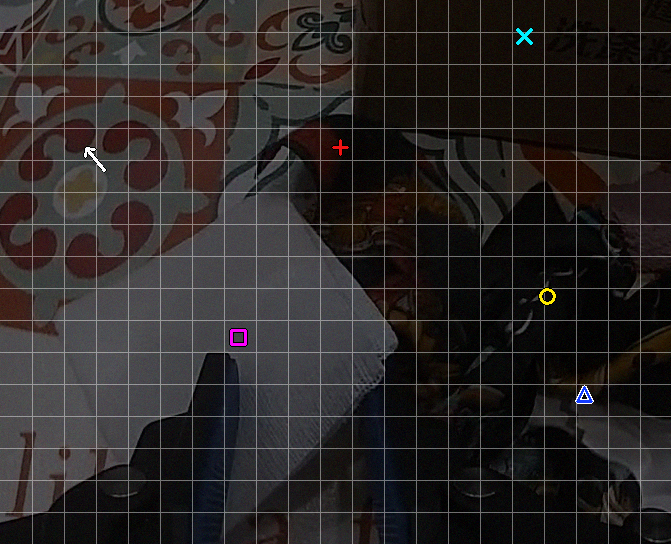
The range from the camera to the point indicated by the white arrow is 19.1 cm.
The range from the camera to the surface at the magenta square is 13.3 cm.
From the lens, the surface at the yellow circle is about 12.8 cm away.
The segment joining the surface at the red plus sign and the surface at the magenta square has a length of 5.8 cm.
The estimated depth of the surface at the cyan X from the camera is 14.9 cm.
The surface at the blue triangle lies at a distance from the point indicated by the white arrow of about 17.5 cm.
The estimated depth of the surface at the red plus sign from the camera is 15.5 cm.
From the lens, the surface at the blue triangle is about 14.8 cm away.
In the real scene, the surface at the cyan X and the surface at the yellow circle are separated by 7.3 cm, point to point.
